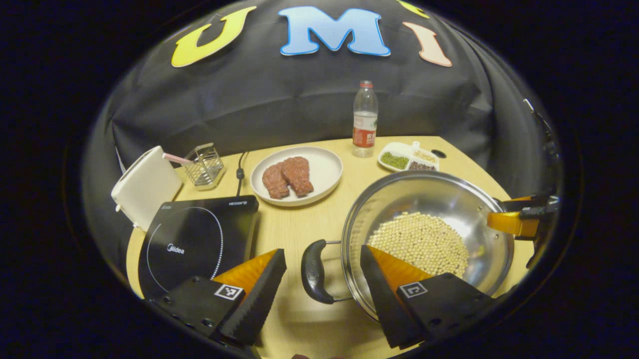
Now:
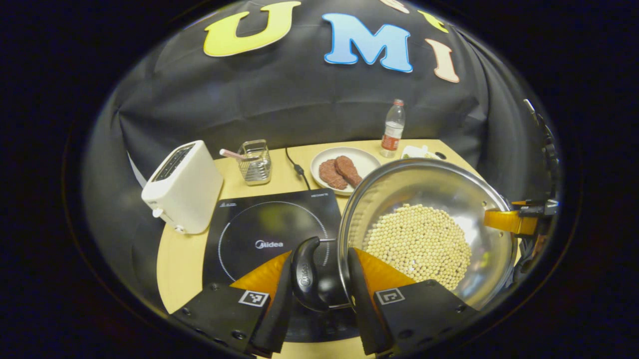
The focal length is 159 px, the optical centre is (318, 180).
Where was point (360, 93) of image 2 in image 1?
[324, 82]
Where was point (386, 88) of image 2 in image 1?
[358, 75]
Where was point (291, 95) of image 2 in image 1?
[246, 94]
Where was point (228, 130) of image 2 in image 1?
[191, 134]
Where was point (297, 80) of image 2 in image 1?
[251, 76]
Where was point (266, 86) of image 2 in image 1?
[222, 87]
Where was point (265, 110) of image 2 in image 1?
[223, 112]
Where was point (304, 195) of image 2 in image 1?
[222, 202]
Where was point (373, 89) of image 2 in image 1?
[340, 77]
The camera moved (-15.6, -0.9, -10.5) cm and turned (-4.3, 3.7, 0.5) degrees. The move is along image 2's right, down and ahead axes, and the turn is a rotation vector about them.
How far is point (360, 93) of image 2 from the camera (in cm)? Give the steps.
Match in image 1: (324, 82)
Lens distortion: too large to triangulate
Depth ≈ 46.7 cm
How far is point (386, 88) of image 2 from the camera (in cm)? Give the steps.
Match in image 1: (358, 75)
Lens distortion: too large to triangulate
Depth ≈ 44.9 cm
